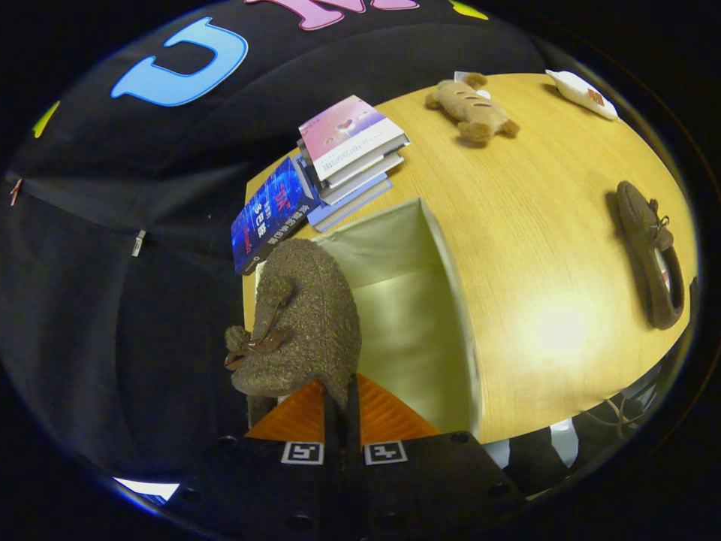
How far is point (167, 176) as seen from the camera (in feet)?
1.910

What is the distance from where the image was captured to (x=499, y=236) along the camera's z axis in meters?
0.307

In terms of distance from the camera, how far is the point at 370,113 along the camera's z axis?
0.366 meters

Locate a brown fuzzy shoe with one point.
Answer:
(309, 315)

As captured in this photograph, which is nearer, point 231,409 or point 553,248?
point 553,248

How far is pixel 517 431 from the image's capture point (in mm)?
208

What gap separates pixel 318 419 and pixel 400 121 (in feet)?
1.989

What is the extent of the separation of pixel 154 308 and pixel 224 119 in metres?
0.743

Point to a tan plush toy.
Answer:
(473, 109)

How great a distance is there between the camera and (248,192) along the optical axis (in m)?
0.663

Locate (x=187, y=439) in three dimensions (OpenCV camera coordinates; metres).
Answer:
(-0.590, 0.672, 0.482)

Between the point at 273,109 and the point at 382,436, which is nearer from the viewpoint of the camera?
the point at 382,436

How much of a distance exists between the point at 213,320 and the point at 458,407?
0.870m

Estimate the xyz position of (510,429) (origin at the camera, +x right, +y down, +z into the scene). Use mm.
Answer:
(209, 240, 216)

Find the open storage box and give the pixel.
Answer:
[451, 300]

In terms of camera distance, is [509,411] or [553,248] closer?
[509,411]

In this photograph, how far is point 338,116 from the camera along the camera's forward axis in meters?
0.407

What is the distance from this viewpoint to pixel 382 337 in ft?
1.117

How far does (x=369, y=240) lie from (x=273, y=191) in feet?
1.123

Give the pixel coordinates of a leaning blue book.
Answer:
(270,214)

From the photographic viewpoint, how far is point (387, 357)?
0.329 metres

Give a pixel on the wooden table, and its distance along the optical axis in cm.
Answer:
(533,225), 28.4 cm
